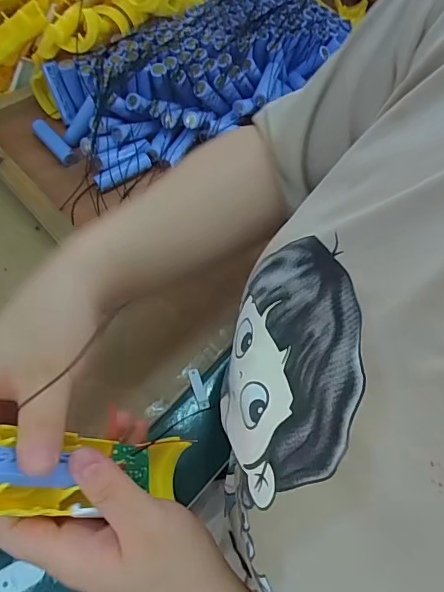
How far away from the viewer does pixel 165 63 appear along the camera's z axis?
501mm

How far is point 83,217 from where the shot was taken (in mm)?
475

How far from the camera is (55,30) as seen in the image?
47.7 centimetres

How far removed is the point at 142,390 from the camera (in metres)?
0.402

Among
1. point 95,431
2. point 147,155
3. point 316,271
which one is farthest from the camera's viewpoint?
point 147,155

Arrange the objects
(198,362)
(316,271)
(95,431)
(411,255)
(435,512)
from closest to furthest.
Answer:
1. (435,512)
2. (411,255)
3. (316,271)
4. (95,431)
5. (198,362)

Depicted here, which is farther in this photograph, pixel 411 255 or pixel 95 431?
pixel 95 431

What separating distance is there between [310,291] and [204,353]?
0.215m

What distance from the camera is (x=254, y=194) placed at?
1.122ft

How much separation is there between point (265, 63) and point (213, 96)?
0.270ft

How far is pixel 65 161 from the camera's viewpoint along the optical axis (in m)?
0.494

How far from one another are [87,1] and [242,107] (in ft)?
0.698

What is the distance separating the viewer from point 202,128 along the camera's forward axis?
0.512 meters

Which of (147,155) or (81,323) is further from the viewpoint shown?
(147,155)

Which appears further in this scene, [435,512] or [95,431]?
[95,431]

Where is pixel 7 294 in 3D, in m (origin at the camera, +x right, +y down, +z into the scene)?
(-0.203, -0.002, 0.423)

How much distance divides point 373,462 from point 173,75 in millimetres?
461

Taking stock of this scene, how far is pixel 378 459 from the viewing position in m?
0.172

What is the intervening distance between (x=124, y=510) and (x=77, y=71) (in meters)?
0.454

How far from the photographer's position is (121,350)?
41.7cm

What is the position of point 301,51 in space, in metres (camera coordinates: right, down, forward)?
(0.099, -0.304, 0.555)

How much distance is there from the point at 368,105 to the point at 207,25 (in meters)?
0.374

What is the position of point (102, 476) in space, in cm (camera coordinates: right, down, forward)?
(-6.1, 9.2, 22.8)
